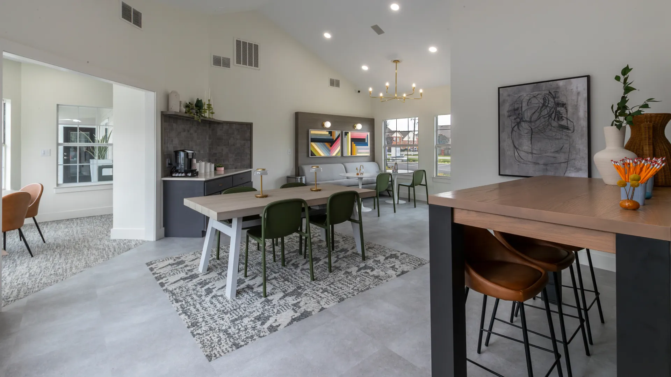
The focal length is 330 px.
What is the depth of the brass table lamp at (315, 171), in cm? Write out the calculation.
Endpoints: (315, 165), (315, 191)
Real size ≈ 28.7 cm
Size in pixels = 191 − 165 = 26 px
Distance from the camera = focal length × real size ÷ size in pixels = 330 × 28.7 ÷ 26 = 364.3 cm
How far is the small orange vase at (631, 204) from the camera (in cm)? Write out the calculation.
Endpoints: (619, 203), (640, 205)
Real size ≈ 6.6 cm
Size in pixels = √((640 − 619)² + (205 − 203)²) = 21 px
Distance from the camera = focal length × real size ÷ size in pixels = 330 × 6.6 ÷ 21 = 103.7 cm
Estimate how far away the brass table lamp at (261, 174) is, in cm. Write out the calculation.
Endpoints: (261, 168), (261, 197)
Real size ≈ 26.9 cm
Size in pixels = 197 − 168 = 29 px
Distance from the camera = focal length × real size ÷ size in pixels = 330 × 26.9 ÷ 29 = 306.1 cm
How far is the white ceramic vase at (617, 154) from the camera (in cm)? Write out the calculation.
Endpoints: (615, 126), (615, 185)
Real size ≈ 33.3 cm
Size in pixels = 185 − 126 = 59 px
Distance from the camera = focal length × real size ÷ size in pixels = 330 × 33.3 ÷ 59 = 186.3 cm
